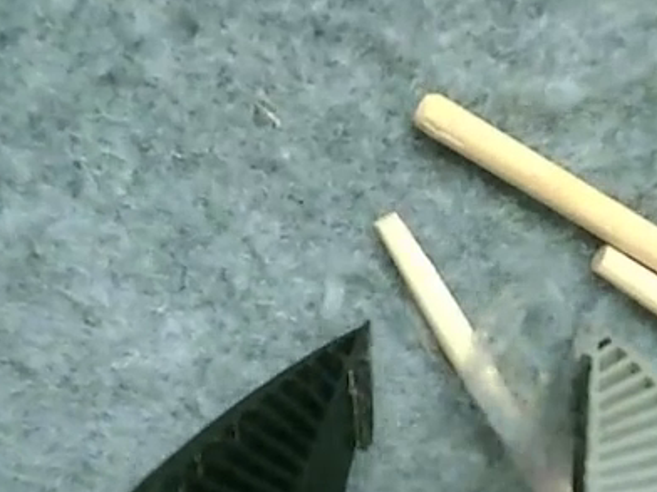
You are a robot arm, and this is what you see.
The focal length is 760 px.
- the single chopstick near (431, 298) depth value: 12 cm
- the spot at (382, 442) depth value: 13 cm
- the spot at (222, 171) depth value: 12 cm
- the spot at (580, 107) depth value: 11 cm
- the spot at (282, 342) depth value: 12 cm
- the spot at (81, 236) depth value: 12 cm
